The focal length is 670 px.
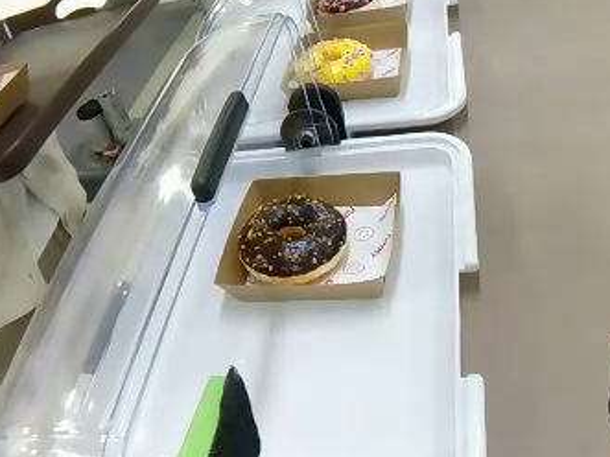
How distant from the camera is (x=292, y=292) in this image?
20.56 inches

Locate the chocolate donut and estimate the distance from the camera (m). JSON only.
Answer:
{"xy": [292, 238], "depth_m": 0.560}

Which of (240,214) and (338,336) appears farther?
(240,214)

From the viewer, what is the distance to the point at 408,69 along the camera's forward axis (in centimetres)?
76.0

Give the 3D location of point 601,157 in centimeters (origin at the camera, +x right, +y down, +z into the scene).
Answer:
(28.0, -6.5, 58.6)

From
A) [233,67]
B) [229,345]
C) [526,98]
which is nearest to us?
[233,67]

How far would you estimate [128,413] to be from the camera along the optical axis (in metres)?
0.49

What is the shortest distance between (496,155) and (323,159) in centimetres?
16.8

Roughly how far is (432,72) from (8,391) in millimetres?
580

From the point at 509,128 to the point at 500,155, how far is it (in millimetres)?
44

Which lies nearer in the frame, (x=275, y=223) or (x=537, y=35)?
(x=275, y=223)

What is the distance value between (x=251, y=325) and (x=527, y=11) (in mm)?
576

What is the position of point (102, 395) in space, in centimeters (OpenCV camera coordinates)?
(-9.5, 7.8, 29.6)

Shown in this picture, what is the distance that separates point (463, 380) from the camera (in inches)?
16.78

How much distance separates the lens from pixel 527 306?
0.49 meters

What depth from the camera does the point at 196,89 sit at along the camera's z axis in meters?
0.48

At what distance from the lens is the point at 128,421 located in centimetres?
48.9

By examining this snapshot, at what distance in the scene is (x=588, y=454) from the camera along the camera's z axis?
0.39 m
